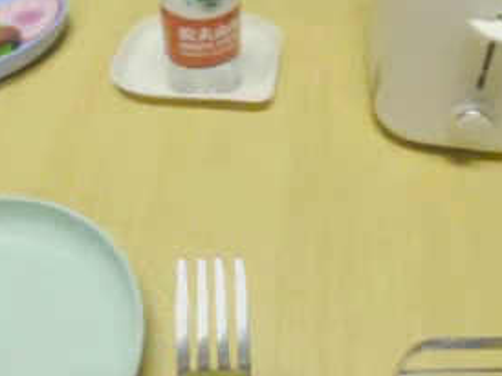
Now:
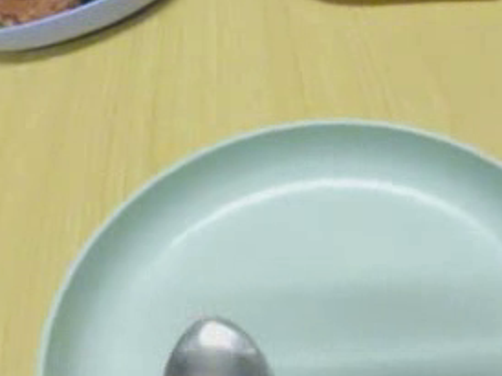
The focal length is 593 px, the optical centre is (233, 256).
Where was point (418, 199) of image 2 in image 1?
[69, 263]
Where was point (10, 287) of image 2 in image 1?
out of view
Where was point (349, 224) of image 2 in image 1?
[19, 271]
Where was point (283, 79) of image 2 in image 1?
[50, 158]
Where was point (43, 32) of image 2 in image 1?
out of view
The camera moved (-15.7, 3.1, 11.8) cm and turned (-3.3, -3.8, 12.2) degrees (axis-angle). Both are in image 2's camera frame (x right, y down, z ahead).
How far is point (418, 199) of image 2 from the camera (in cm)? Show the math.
In image 1: (69, 263)
Lens distortion: too large to triangulate
Estimated depth ≈ 24.6 cm
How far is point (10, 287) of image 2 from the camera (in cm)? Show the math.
In image 1: out of view, so can't triangulate
Estimated depth ≈ 26.8 cm
